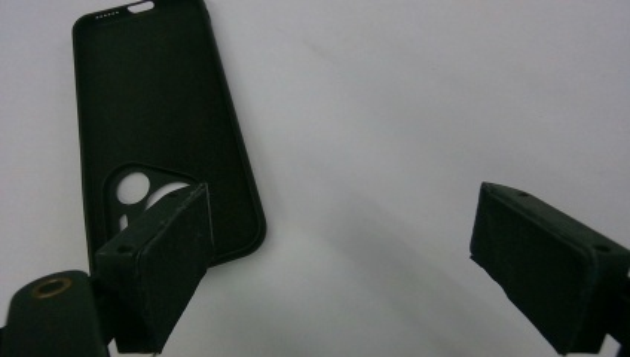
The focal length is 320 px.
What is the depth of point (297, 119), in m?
0.178
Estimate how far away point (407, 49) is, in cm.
19.2
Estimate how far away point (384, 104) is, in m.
0.180
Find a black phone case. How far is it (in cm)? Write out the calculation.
Position in the image: (158, 125)
Endpoints: (80, 143), (238, 126)
Span in the image = √((238 − 80)² + (143 − 126)²) = 159 px
Physical span ≈ 8.7 cm
Distance from the camera = focal length × physical span / span in the image = 320 × 8.7 / 159 = 17.5 cm
